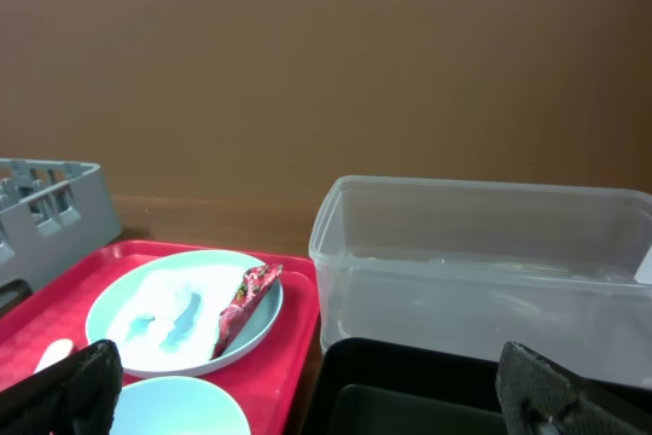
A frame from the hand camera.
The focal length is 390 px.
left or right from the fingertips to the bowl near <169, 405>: left
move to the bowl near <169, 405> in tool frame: left by 9.4 cm, then down by 15.3 cm, then forward by 11.3 cm
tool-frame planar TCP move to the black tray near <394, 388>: right by 6.6 cm, then down by 17.8 cm
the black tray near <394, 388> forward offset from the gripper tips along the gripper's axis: 15.1 cm
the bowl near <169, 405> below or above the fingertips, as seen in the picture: below
